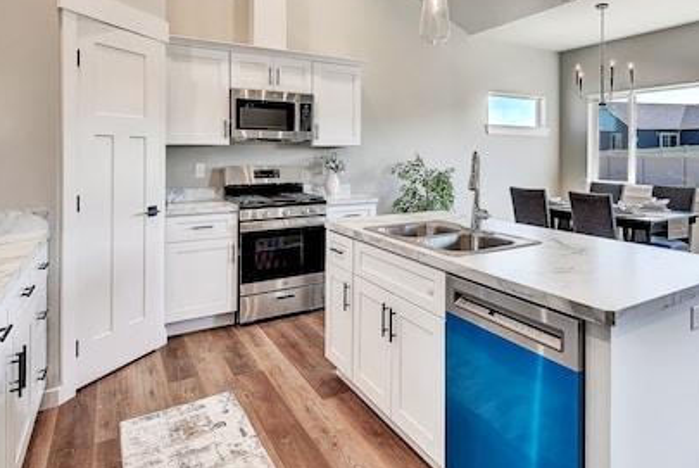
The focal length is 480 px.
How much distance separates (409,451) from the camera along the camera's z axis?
89.5 inches

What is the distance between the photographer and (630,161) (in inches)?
222

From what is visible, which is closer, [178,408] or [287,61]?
[178,408]

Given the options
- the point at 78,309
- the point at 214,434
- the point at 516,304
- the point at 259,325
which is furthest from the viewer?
the point at 259,325

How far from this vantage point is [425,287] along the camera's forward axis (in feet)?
6.45

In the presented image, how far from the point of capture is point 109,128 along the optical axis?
119 inches

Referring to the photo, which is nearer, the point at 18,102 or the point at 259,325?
the point at 18,102

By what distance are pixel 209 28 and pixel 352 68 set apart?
1326 mm

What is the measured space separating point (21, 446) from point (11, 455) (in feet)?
0.68

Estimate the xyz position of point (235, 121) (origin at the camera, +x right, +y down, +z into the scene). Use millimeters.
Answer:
(-932, -961, 4071)

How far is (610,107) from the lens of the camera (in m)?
5.81

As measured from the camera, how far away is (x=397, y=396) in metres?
2.26

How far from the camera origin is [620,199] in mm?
4885

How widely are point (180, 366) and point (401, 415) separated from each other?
1706mm

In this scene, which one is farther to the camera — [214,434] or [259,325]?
[259,325]

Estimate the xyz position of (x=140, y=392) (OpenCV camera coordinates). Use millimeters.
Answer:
(-1165, 884, 3014)

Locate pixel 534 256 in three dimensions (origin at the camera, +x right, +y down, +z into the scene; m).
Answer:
(0.73, 0.08, 1.82)

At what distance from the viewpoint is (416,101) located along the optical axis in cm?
535

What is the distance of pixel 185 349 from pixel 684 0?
527 centimetres

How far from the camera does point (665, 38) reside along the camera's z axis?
4.97m

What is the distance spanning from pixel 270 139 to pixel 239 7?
128 cm

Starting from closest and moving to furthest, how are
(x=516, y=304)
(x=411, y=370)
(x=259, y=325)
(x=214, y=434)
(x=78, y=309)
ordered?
1. (x=516, y=304)
2. (x=411, y=370)
3. (x=214, y=434)
4. (x=78, y=309)
5. (x=259, y=325)

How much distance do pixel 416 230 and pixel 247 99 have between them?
218 centimetres
